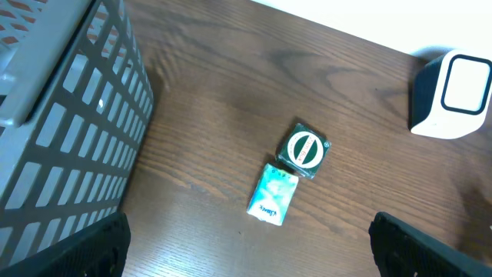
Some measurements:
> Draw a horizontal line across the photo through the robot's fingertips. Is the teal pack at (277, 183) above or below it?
Above
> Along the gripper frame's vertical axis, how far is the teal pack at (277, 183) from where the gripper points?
5.6 inches down
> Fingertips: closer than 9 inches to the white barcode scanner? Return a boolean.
False
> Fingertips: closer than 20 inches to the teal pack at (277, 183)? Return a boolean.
True
